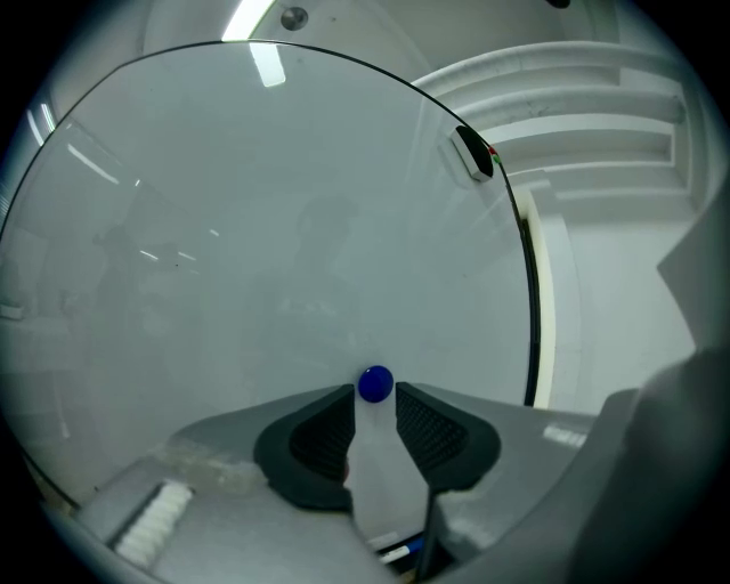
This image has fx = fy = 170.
From this vantage point, how far off is the small round blue magnet at (375, 384) in centimeters? 12.7 centimeters
how far away is the whiteboard at (286, 229) from the camera in this shot
Answer in centimeters. 11.5 centimeters
Ranking the spot at pixel (313, 262) and the black eraser at (473, 152) by distance from the camera, which comes out farther? The black eraser at (473, 152)
Give the depth of the spot at pixel (405, 355) relative to the camera. Answer in centimeters. 14.4 centimeters
Where along the depth axis is the spot at pixel (370, 397), counting from the camera in centimeters? 12.6 centimeters
How far from the camera would you say the spot at pixel (298, 396) is in centimeters? 10.5 centimeters
